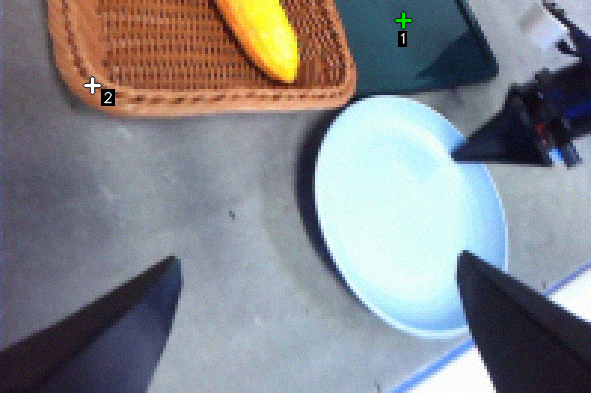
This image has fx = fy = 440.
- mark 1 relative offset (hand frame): 0.090 m right, 0.042 m up and 0.411 m forward
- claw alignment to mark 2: 0.123 m left and 0.024 m up
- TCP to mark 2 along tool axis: 0.132 m
